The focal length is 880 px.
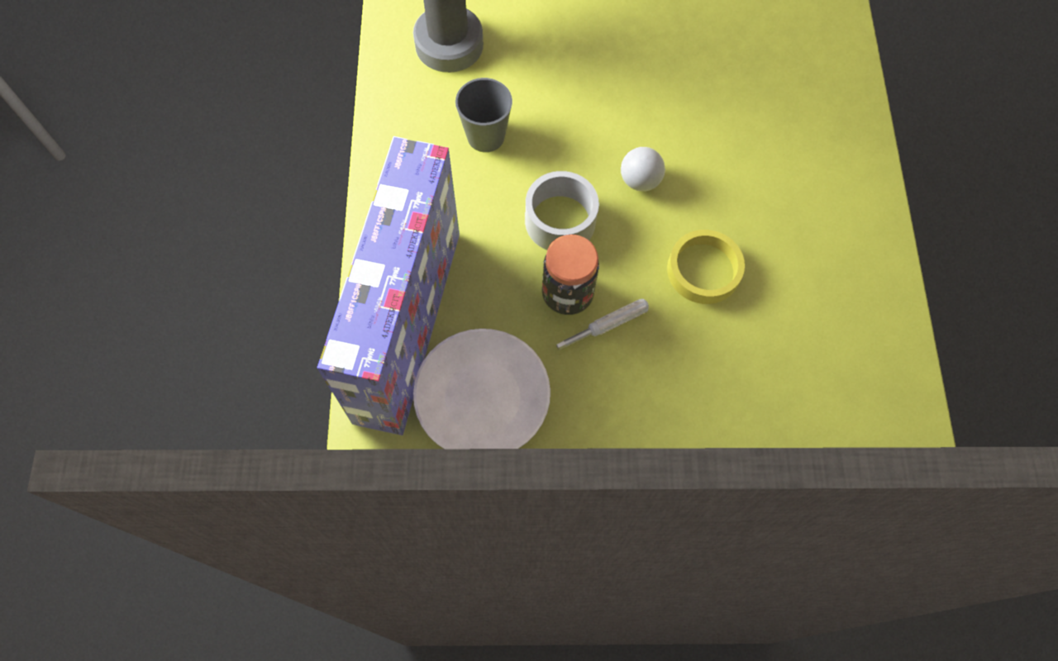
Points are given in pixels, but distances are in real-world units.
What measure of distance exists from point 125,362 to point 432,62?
1.25 metres

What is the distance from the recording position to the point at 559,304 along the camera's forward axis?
3.497 ft

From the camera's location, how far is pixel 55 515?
75.68 inches

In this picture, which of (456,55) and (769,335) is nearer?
(769,335)

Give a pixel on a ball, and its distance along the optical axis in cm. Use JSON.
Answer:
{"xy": [643, 168], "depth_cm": 111.7}

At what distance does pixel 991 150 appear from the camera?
2309 millimetres

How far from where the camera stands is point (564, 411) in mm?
1049

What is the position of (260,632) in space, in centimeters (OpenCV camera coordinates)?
(-55.8, 62.9, 183.7)

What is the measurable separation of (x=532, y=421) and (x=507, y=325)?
0.13m

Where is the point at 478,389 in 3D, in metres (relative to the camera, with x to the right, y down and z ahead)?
(-0.060, 0.071, 1.054)

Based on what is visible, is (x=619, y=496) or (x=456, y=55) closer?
(x=619, y=496)

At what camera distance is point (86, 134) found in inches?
90.35

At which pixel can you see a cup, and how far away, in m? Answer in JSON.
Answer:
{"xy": [484, 108], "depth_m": 1.180}

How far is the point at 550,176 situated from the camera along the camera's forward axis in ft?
3.66

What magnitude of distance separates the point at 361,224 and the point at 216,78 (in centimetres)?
147.6

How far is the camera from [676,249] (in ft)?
3.63

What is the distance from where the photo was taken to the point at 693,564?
0.68m

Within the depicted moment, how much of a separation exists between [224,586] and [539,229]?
1218 mm
